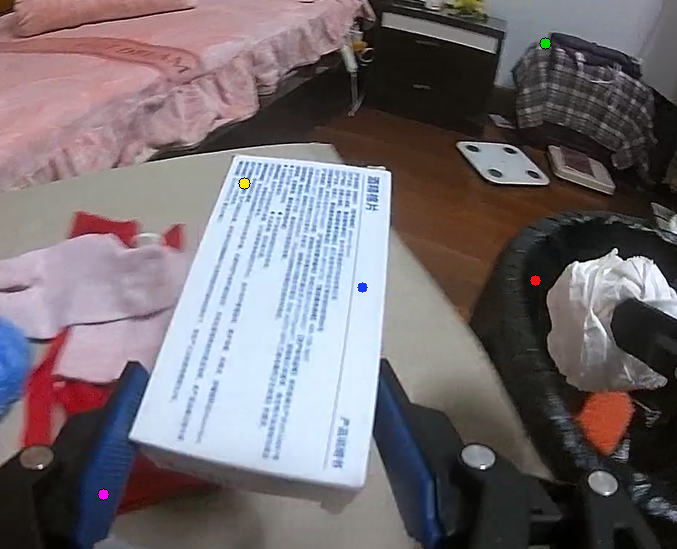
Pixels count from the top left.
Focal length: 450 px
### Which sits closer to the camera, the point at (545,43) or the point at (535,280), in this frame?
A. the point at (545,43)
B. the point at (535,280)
B

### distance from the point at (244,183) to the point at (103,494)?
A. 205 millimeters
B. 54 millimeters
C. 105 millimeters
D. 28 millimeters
C

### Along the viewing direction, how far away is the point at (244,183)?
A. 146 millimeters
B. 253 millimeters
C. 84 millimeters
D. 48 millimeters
A

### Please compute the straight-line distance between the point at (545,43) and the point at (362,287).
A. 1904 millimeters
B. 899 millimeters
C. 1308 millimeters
A

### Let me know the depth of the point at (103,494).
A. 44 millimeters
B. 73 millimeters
B

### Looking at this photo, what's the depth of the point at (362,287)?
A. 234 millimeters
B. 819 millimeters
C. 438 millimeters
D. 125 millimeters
D

